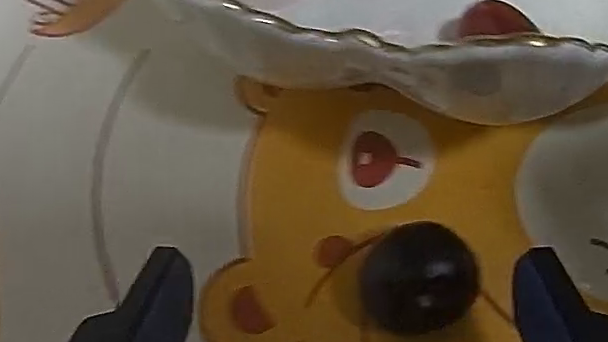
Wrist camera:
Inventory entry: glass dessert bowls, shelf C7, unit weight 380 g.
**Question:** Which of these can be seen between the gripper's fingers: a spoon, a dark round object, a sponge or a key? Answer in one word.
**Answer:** Object

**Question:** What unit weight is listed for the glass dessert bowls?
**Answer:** 380 g

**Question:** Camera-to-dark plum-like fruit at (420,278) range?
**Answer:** 5.0 inches

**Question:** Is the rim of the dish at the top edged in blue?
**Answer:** No, it's gold.

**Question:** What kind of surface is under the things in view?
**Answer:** A pale surface with cartoon animal pictures

